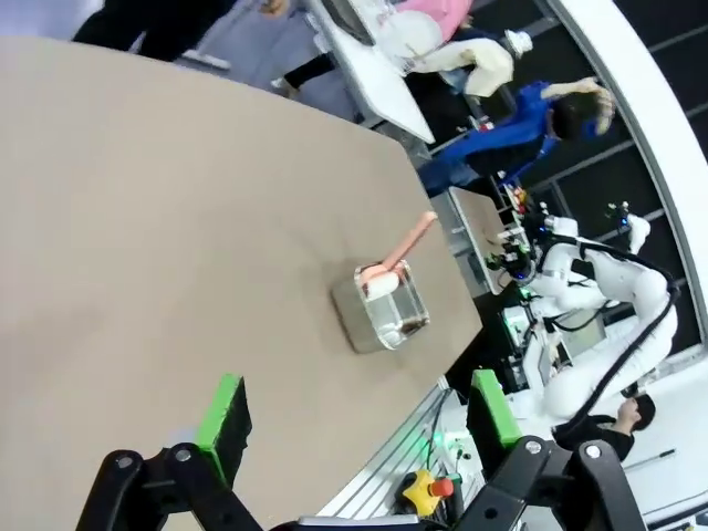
- the pan seen at (360, 323) rearward offset from the table seen at (167, 221): 16.0 cm.
- depth at pixel (89, 219): 30.3 cm.
- pixel (33, 123) distance to camera: 27.3 cm.
- pixel (553, 353) depth (from camera): 262.8 cm.
- pixel (145, 126) z distance from camera: 39.3 cm.
